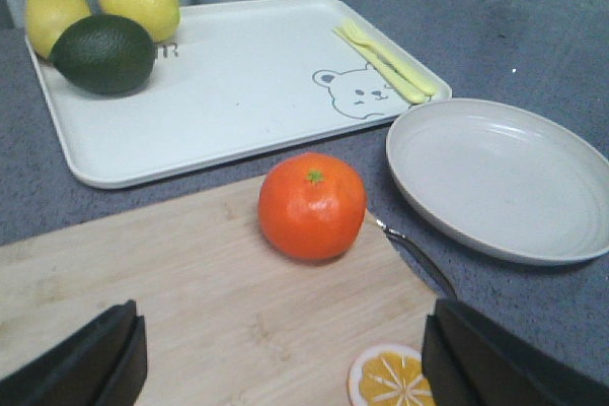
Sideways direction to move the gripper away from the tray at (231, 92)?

right

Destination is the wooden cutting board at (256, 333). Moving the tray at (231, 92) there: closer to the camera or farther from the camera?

closer

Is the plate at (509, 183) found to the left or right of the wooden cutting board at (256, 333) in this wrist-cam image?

right

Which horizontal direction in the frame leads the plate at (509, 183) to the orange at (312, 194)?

left

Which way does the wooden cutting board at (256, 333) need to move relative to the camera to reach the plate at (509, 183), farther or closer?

farther

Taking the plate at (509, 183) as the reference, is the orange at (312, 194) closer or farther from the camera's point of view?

closer

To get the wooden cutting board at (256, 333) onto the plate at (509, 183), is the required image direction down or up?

up

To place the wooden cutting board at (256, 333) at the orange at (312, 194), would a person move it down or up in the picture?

up

